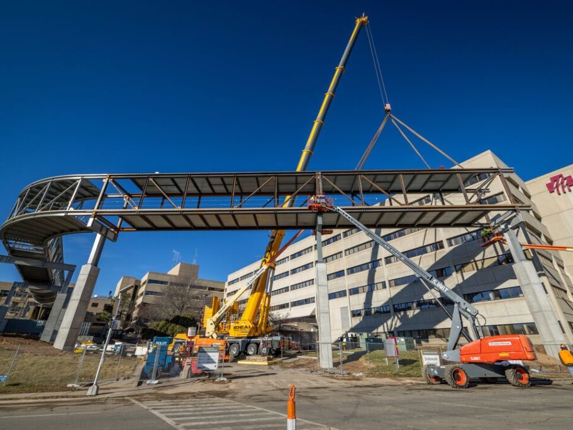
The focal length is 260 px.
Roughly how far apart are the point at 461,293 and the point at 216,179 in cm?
2690

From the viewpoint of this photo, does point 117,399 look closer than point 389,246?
Yes

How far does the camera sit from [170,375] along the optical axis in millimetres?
16392

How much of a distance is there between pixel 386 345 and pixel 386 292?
17.4m

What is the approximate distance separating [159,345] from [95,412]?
7.52 meters

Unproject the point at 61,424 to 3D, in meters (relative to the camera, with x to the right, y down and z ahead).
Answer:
(-5.31, 4.95, 6.41)

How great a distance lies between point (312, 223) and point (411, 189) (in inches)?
359

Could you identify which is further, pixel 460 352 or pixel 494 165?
pixel 494 165

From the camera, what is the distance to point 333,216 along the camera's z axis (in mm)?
21351

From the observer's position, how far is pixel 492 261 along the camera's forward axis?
25.4 metres

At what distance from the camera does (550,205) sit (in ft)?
111

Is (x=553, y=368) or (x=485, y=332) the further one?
(x=485, y=332)

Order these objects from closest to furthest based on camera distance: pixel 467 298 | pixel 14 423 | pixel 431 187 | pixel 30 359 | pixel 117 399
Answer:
pixel 14 423, pixel 117 399, pixel 30 359, pixel 431 187, pixel 467 298

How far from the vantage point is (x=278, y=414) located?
7.08 metres

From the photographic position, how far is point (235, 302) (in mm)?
26909

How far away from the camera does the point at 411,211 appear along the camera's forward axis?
19791mm

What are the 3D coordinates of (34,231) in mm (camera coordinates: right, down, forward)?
(-22487, 1473, 24227)

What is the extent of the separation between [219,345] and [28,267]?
28394 mm

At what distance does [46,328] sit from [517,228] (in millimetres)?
44248

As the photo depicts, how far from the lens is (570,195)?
3276 cm

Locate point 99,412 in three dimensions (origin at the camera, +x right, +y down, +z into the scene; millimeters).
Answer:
(-5412, 5705, 7803)

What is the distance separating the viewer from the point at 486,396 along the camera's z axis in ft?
29.3

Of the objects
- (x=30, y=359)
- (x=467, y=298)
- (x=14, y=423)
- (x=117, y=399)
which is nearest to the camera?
(x=14, y=423)
